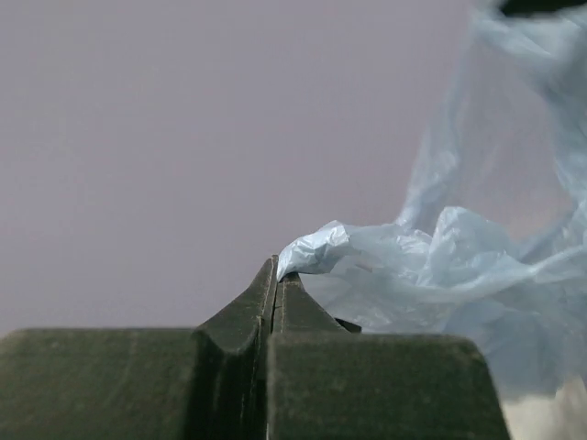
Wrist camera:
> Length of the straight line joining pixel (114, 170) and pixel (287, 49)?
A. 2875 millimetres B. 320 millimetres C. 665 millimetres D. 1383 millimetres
B
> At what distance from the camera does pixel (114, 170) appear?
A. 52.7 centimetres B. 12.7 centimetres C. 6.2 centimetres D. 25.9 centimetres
A
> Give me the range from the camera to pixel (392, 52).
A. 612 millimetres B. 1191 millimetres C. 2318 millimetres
A
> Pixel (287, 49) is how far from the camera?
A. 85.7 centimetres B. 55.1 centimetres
B
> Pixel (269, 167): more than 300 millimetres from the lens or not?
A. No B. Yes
B
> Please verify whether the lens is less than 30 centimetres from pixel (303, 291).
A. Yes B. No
A
